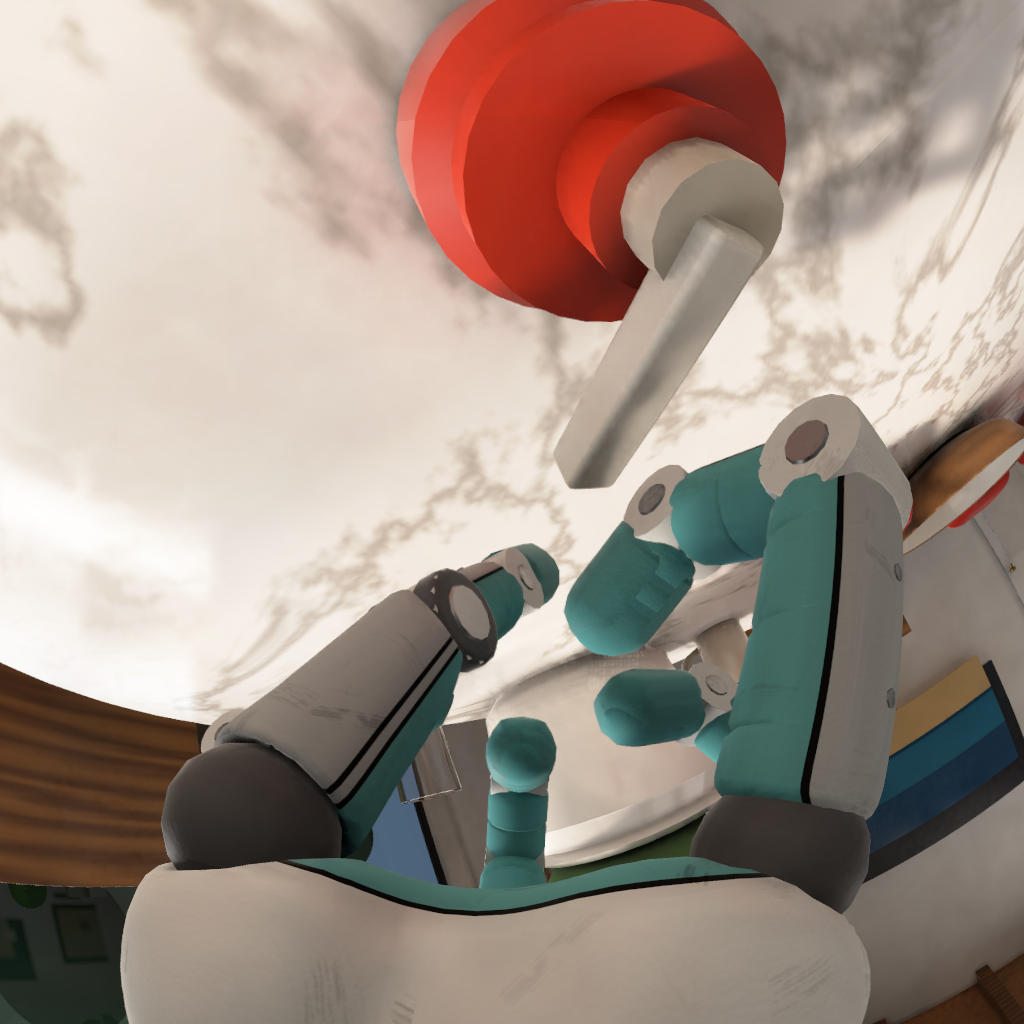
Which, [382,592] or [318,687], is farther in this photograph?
[382,592]

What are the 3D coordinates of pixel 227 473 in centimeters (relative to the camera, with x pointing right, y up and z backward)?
(-10.9, 1.5, -17.3)

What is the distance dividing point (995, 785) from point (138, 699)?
3590mm

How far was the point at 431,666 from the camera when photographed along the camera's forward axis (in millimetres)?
67

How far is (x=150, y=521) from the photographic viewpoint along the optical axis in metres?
0.176

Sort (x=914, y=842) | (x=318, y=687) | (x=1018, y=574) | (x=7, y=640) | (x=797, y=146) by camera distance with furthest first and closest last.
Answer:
1. (x=1018, y=574)
2. (x=914, y=842)
3. (x=7, y=640)
4. (x=797, y=146)
5. (x=318, y=687)

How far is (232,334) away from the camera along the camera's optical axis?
0.129m

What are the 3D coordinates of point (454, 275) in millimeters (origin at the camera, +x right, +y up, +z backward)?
(-17, 71, -140)

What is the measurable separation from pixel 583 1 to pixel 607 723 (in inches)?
5.83

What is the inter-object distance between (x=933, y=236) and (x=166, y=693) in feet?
1.949

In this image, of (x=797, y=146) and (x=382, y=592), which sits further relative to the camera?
(x=382, y=592)

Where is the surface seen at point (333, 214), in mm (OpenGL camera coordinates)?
(-47, 78, -111)

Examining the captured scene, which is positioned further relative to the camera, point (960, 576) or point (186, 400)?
point (960, 576)

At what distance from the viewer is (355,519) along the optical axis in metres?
0.223

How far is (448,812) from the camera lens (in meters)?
3.225

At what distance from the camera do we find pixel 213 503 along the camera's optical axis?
182 mm

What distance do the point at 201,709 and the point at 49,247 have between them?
0.412m

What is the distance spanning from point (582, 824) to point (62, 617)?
485 mm

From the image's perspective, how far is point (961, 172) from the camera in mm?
134

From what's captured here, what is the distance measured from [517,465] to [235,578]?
0.153 meters

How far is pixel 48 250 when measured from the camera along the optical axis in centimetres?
8.0

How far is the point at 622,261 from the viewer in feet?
0.276

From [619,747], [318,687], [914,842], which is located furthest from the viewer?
[914,842]
